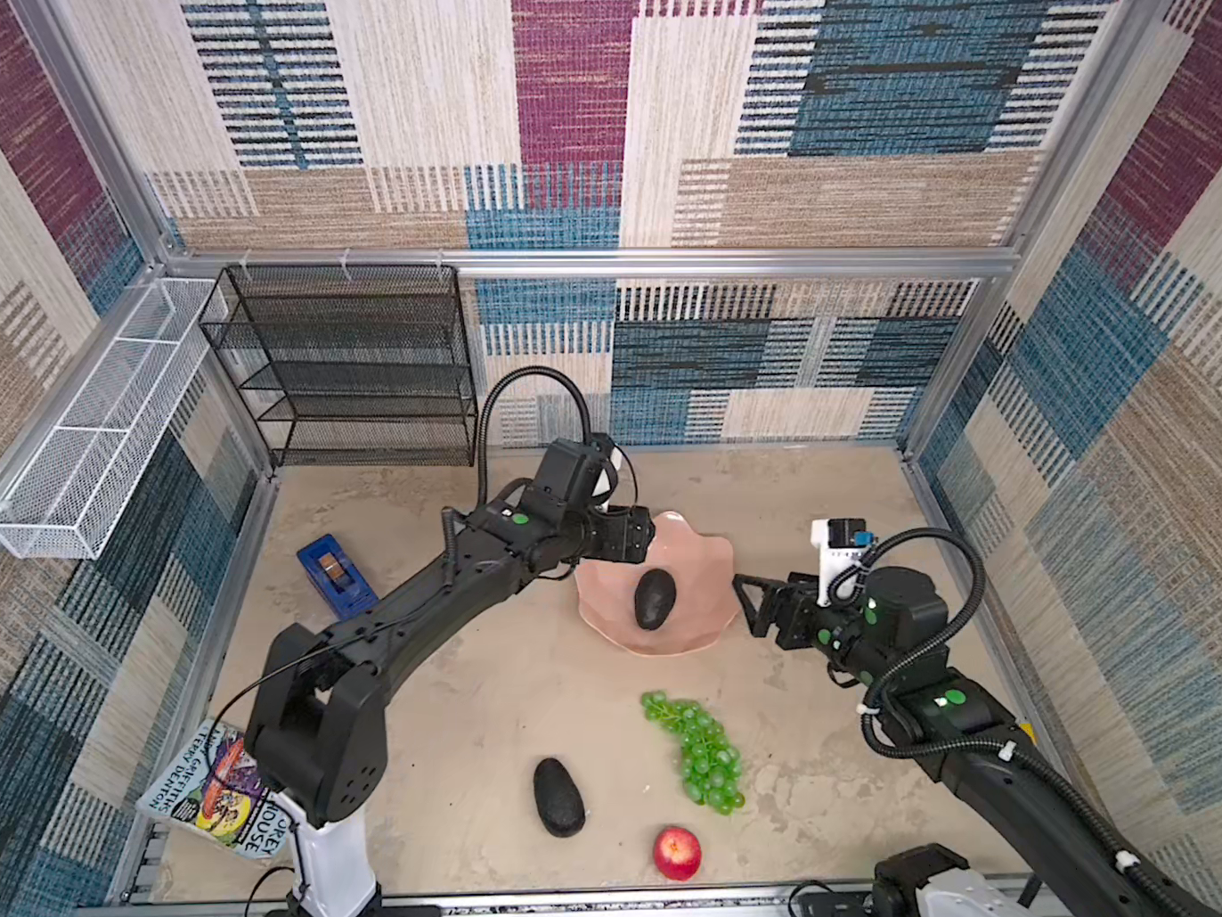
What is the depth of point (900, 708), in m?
0.590
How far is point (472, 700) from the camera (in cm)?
94.4
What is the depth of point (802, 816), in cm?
83.4
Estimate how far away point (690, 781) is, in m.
0.839
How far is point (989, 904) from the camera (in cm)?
59.3
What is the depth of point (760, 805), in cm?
84.3
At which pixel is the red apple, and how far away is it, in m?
(677, 850), 0.764 m
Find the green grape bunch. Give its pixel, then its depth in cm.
(712, 770), 82.9 cm
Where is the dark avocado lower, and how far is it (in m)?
(559, 804), 0.797 m
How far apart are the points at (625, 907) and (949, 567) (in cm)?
71.6
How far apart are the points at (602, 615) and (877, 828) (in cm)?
43.5
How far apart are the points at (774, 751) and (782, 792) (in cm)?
5.2
